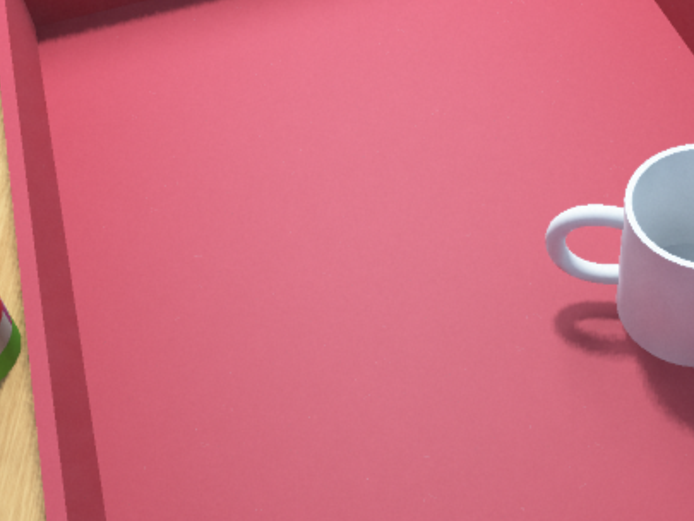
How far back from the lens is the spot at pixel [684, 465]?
Around 0.53m.
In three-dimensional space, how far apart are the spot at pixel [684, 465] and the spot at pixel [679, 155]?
0.15m
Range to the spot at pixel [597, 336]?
Its depth is about 0.58m.
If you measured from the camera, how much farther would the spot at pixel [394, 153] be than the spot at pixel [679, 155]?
It's 0.12m farther away.
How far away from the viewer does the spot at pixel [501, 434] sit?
I'd estimate 0.55m.
